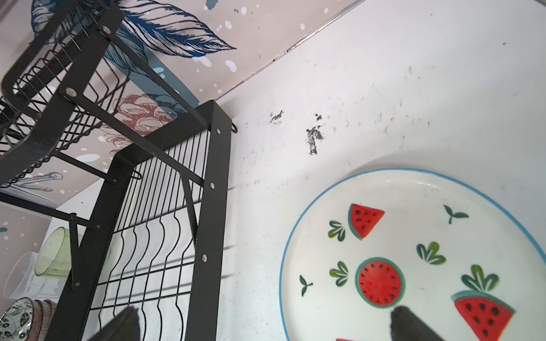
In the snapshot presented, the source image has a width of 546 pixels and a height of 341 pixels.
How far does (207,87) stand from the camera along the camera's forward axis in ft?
1.91

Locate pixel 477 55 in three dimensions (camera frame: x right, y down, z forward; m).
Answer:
(0.238, -0.125, 0.304)

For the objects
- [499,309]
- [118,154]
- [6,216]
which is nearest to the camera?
[499,309]

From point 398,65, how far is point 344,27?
144mm

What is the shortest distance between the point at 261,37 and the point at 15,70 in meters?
0.41

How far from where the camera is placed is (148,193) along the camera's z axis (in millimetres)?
504

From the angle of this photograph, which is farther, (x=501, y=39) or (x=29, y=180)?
(x=29, y=180)

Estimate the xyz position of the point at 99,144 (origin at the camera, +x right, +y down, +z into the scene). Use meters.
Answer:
(-0.462, -0.064, 0.660)

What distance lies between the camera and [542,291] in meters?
0.17

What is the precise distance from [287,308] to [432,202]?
165 mm

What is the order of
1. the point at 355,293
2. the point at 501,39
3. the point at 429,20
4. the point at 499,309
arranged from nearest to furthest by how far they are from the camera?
the point at 499,309, the point at 355,293, the point at 501,39, the point at 429,20

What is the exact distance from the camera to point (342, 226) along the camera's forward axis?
10.46 inches

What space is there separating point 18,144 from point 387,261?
0.32 metres

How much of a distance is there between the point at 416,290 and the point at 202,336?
0.21 meters

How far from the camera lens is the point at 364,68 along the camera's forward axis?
384 mm

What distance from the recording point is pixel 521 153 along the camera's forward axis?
0.783 ft

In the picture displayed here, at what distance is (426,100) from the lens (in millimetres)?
310

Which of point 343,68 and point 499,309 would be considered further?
point 343,68

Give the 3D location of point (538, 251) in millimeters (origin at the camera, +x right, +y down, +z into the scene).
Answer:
(185, 53, 181)

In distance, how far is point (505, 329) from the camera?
18.0cm

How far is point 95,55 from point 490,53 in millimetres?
432

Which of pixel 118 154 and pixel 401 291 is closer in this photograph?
pixel 401 291

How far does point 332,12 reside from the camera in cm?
50.1
